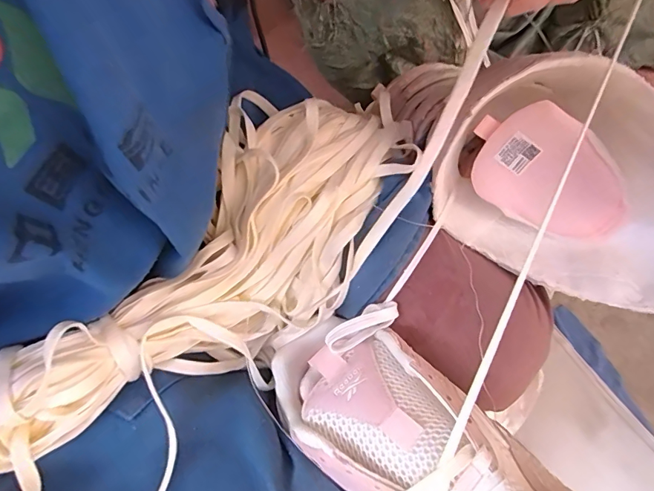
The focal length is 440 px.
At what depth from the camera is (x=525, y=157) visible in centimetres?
29.8

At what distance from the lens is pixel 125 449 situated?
0.273m

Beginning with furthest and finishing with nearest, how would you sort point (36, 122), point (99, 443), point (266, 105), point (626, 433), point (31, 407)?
point (626, 433) > point (266, 105) > point (99, 443) > point (31, 407) > point (36, 122)

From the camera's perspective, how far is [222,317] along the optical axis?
0.972 feet

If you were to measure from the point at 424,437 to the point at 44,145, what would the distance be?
0.238 metres

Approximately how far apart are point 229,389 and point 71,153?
0.553 ft

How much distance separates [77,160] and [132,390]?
13.9 cm

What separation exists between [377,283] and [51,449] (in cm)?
20.4

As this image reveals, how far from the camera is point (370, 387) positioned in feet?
0.828

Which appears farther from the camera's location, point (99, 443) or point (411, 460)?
point (99, 443)

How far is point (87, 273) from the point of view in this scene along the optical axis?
0.231m

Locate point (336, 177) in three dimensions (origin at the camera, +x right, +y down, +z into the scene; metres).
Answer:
(0.008, -0.046, 0.295)

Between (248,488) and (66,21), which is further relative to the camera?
(248,488)

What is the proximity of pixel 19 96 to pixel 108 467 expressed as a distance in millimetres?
204

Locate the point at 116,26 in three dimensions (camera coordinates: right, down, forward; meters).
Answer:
(-0.085, -0.090, 0.188)

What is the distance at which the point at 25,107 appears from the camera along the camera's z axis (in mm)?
205

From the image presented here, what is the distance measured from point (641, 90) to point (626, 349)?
0.526m

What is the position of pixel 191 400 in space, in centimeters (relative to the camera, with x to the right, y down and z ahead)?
(-8.5, 9.9, 29.3)

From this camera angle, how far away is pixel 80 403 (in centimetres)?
26.3

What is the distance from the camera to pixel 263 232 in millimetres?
299

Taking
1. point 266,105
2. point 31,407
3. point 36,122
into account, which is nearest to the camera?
point 36,122

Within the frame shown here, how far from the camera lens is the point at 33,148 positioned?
217mm

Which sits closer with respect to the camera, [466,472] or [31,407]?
[466,472]
